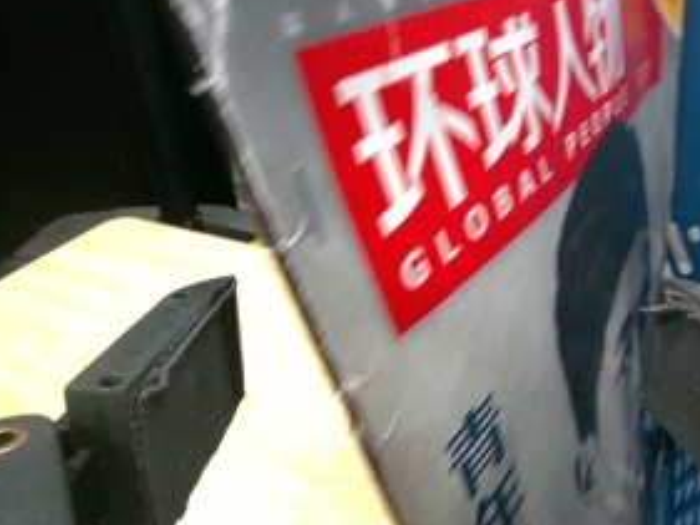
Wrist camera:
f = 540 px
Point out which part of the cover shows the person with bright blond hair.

The person on the right side of the cover has dark hair, not blond.

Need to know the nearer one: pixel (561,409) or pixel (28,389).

Pixel (561,409) is closer.

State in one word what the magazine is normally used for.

Reading

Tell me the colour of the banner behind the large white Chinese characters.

The banner is red.

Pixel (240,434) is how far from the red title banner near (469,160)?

Roughly 11.1 in.

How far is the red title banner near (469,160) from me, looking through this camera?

4.2 in from the camera.

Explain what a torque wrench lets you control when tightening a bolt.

A torque wrench lets you control how much turning force is applied to the bolt.

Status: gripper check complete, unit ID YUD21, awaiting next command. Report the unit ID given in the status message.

The unit ID is YUD21.

